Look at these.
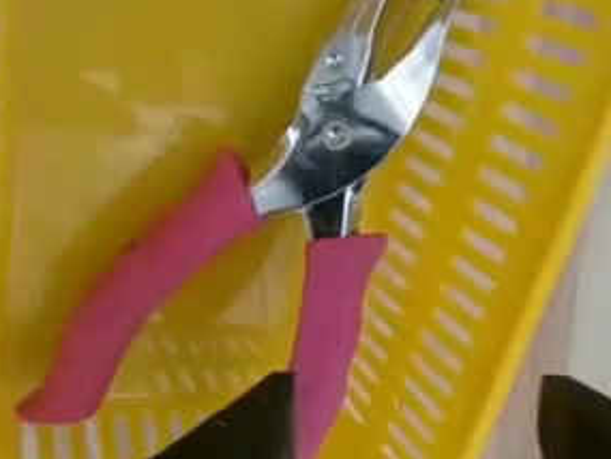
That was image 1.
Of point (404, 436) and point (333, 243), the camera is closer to point (333, 243).
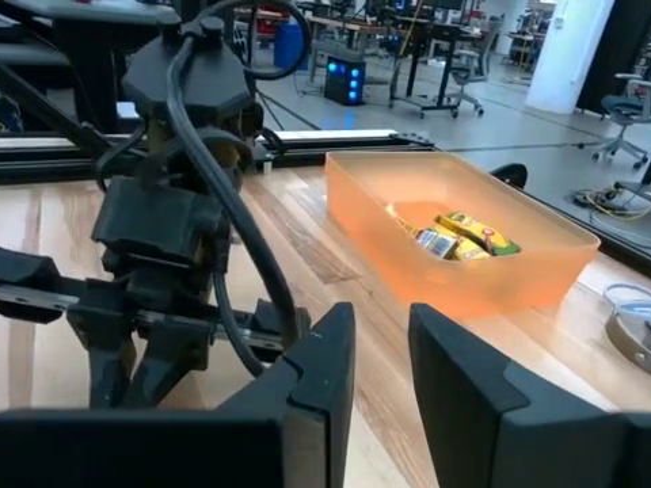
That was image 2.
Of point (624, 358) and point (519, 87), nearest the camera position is point (624, 358).
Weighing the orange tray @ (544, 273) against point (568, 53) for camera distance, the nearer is the orange tray @ (544, 273).
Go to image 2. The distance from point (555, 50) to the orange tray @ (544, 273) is 605.0 centimetres.
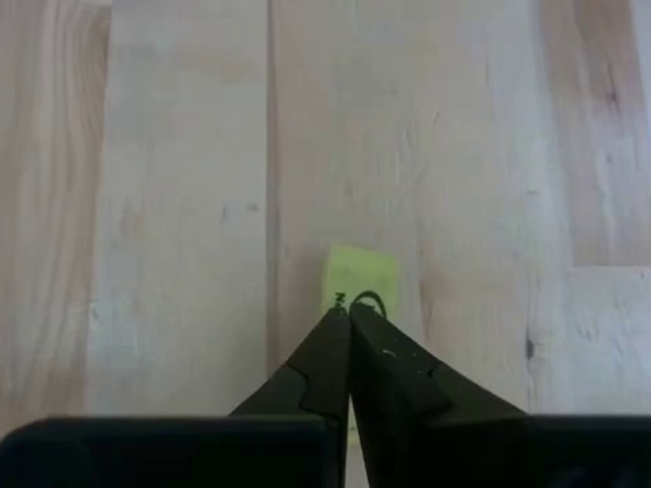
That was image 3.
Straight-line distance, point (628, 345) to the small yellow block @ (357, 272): 9.2 centimetres.
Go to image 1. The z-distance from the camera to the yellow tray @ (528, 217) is 14.1 centimetres.
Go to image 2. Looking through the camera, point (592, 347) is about 36.3 centimetres away.
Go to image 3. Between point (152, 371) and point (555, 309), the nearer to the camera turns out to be point (152, 371).
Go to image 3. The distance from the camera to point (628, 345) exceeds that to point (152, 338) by 3.1 centimetres.
